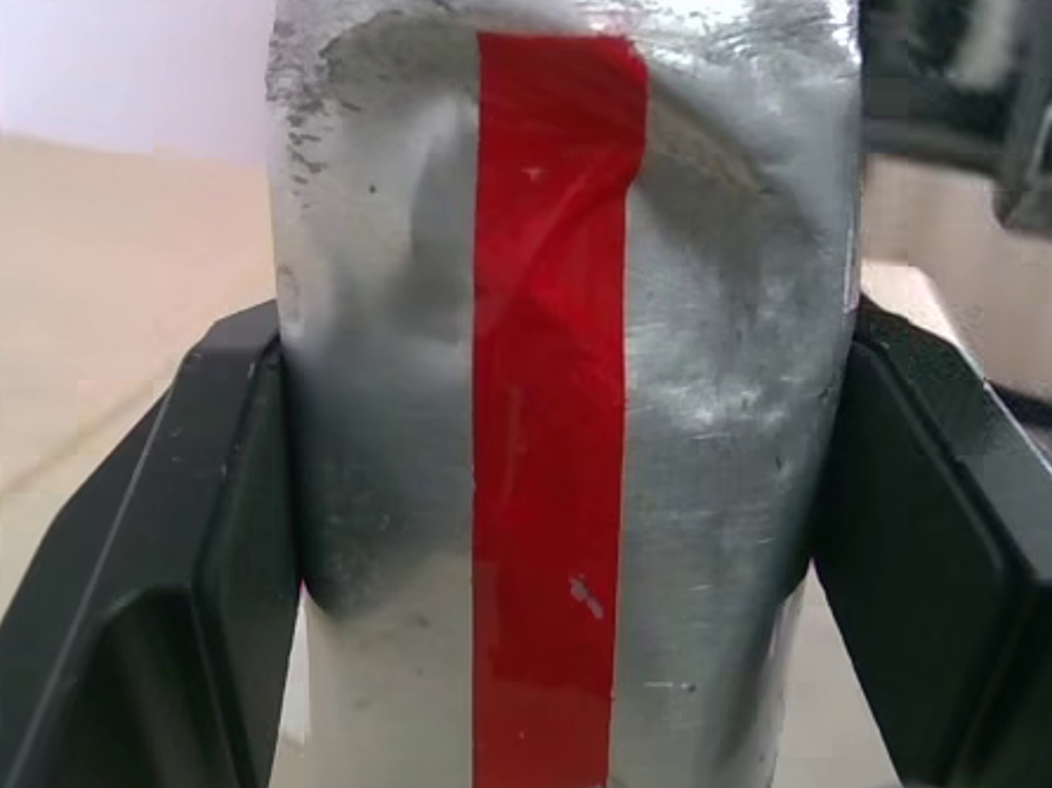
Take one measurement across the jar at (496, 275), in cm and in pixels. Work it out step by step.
True span ≈ 4.6 cm
Edge pixels: (276, 270), (854, 285)
Apparent span = √((854 - 276)² + (285 - 270)²) = 578 px
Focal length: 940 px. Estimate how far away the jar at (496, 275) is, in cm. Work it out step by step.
Distance from the camera = focal length × true span / apparent span = 940 × 4.6 / 578 = 7.5 cm
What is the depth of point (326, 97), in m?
0.068
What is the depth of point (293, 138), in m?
0.071
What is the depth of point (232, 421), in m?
0.072
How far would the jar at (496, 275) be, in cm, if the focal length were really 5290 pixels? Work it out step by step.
Distance from the camera = focal length × true span / apparent span = 5290 × 4.6 / 578 = 42.1 cm
